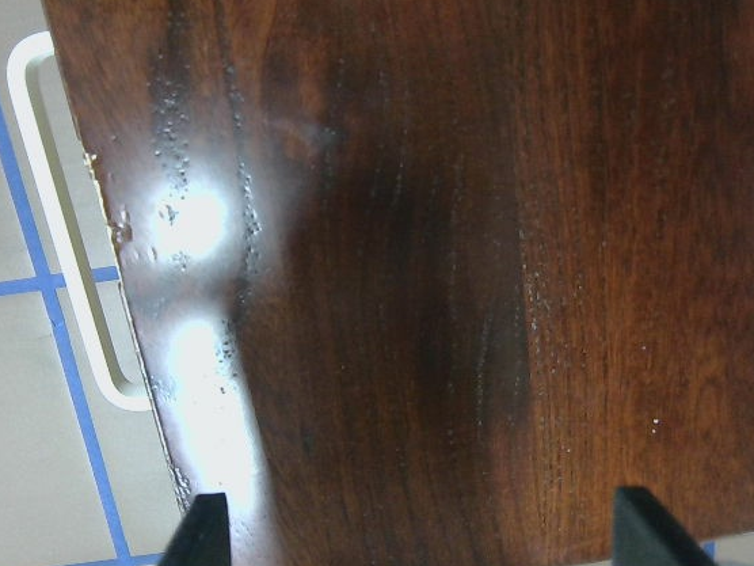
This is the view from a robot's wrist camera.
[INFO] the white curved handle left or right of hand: Left.
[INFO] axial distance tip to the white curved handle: 10.5 cm.
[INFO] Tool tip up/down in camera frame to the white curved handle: Up.
